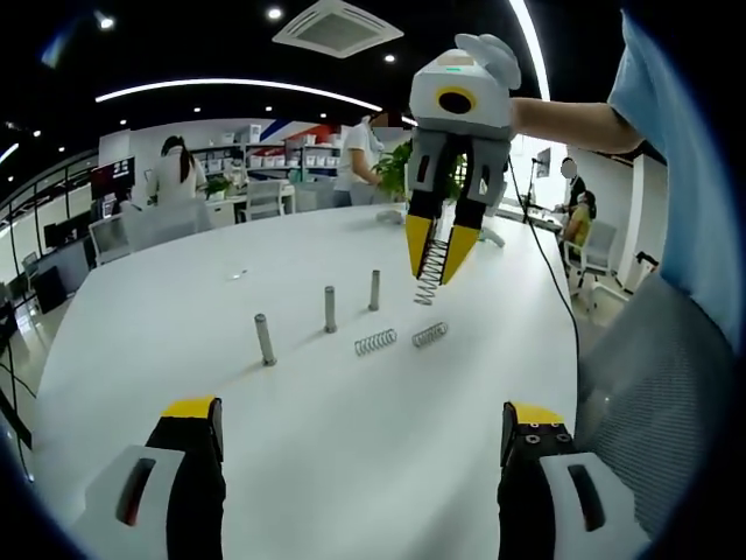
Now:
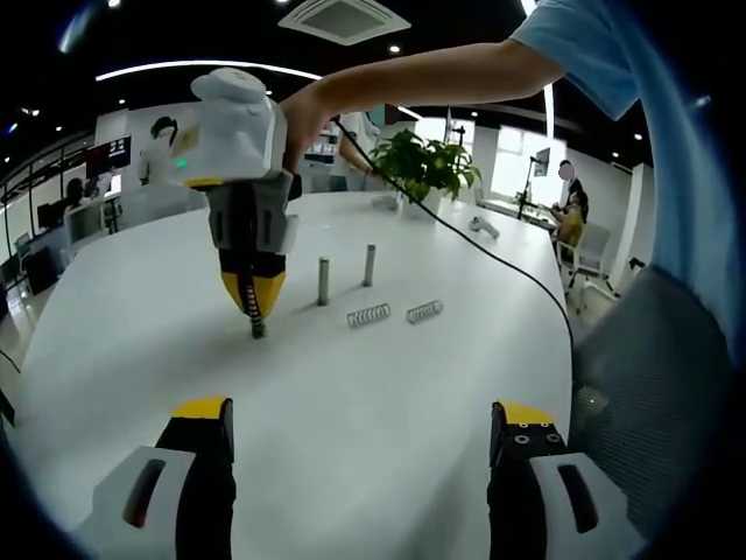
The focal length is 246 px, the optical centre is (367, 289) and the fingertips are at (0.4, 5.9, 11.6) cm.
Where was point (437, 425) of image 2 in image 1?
[444, 444]
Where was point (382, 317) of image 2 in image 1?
[388, 342]
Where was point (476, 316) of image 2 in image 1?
[481, 335]
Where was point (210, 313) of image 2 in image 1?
[221, 339]
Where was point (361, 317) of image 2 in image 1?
[368, 344]
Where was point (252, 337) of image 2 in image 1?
[262, 364]
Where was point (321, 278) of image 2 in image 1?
[327, 306]
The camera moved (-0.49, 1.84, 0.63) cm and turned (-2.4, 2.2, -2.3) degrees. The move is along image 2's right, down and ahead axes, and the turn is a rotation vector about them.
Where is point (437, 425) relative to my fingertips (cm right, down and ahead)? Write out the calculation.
In image 1: (444, 444)
Lens distortion: too large to triangulate
Depth by eye ~ 16.1 cm
Right of the camera ~ 5.3 cm
Down from the camera ~ 10.3 cm
From the fingertips = (right, down, depth) - fingertips = (5.3, 10.3, 16.1) - (0.4, 5.9, 11.6) = (4.9, 4.4, 4.5) cm
Between the fingers? no
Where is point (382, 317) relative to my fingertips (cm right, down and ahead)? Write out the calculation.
In image 1: (388, 342)
Lens distortion: small
Corrected for the turn = (388, 342) rotated by (2.4, -2.2, 2.3) degrees = (376, 332)
Parallax in y = 332 - 317 = 15 px
Pixels from centre = 332 - 289 = 43 px
Depth = (focal length * move down - pixels from centre * move ahead) / parallax = (246 * 1.84 - 43 * 0.63) / 15 = (452.64 - 27.09) / 15 = 425.55 / 15 = 28.4 cm
Right of the camera = (x - centre x) * depth / focal length = (382 - 367) * 28.4 / 246 = 1.7 cm
Down from the camera = (y - centre y) * depth / focal length = (317 - 289) * 28.4 / 246 = 3.2 cm
From the fingertips = (right, down, depth) - fingertips = (1.7, 3.2, 28.4) - (0.4, 5.9, 11.6) = (1.3, -2.7, 16.8) cm
Between the fingers? no
